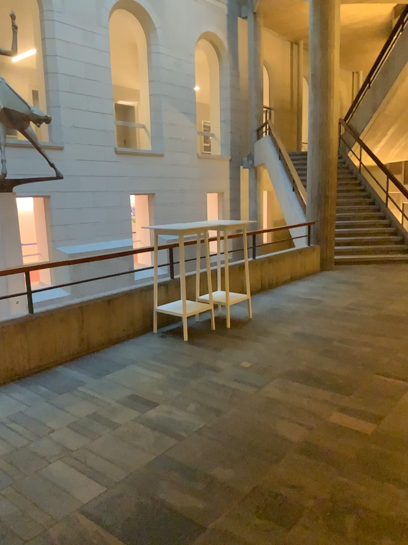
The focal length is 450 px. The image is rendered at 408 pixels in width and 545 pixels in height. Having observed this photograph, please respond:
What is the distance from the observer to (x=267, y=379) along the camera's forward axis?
370 centimetres

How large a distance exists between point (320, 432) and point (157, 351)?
201 centimetres

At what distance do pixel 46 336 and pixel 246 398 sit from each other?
1920mm

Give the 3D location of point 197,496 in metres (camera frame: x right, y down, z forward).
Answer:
(-0.03, 1.16, 2.29)

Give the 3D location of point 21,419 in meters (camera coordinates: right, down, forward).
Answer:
(-1.26, 1.06, 3.12)

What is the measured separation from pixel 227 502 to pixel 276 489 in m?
0.27

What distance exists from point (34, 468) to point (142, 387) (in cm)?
116

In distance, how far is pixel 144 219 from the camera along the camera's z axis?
4723 mm

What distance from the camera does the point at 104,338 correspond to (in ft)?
15.1

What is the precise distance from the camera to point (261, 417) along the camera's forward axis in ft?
10.1

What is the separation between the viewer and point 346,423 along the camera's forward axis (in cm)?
295

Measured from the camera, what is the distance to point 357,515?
2.14 meters

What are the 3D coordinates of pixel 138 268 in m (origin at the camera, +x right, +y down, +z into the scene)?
(-0.69, 0.02, 4.78)

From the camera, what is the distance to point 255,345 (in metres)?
4.51

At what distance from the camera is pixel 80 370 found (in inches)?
157

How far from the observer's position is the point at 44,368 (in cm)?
409

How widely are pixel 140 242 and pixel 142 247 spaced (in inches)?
2.0

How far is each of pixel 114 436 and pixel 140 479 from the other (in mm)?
487
